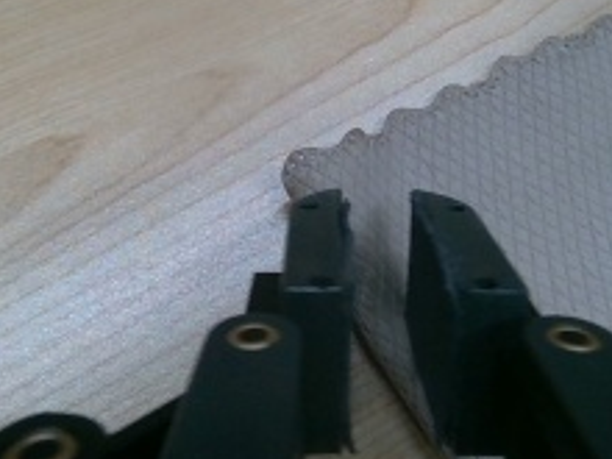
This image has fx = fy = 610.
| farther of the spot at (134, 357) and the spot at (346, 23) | The spot at (346, 23). |
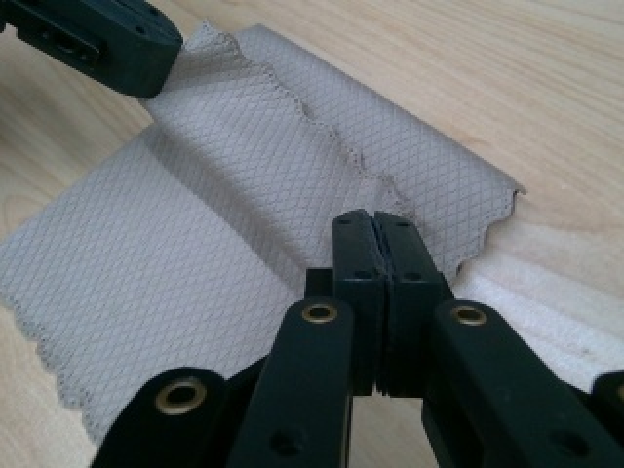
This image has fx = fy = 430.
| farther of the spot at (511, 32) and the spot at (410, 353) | The spot at (511, 32). |
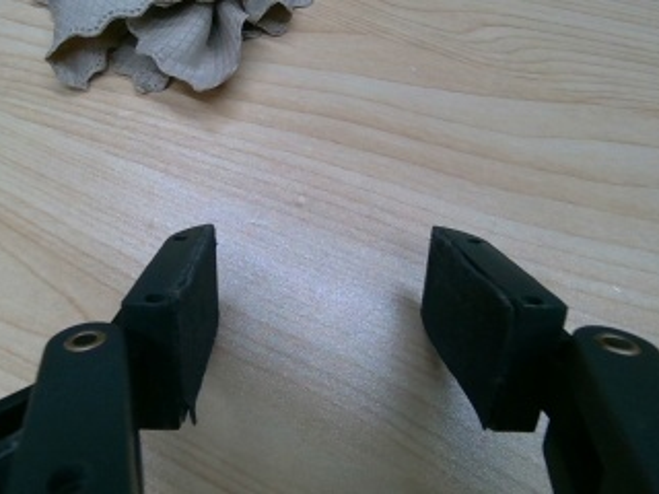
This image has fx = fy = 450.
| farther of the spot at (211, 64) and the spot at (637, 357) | The spot at (211, 64). |
